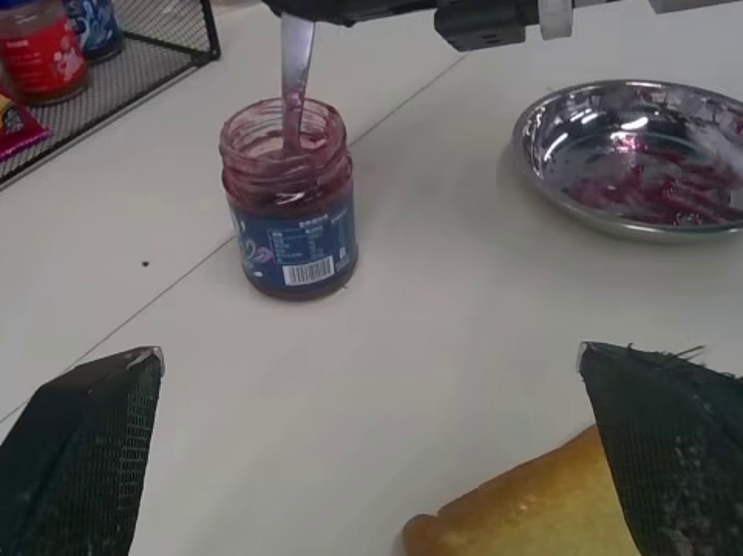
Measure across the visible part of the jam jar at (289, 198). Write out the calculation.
Real size ≈ 5.3 cm
Endpoints: (229, 204), (352, 193)
Size in the image = sqrt((352 - 229)^2 + (204 - 193)^2) = 123 px
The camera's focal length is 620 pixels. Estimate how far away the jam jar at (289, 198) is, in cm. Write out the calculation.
Depth = focal length * real size / size in the image = 620 * 5.3 / 123 = 26.7 cm
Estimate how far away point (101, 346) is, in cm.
28.7
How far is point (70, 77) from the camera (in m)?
0.44
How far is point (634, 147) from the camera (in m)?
0.34
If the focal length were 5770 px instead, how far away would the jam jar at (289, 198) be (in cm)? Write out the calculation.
Depth = focal length * real size / size in the image = 5770 * 5.3 / 123 = 248.6 cm
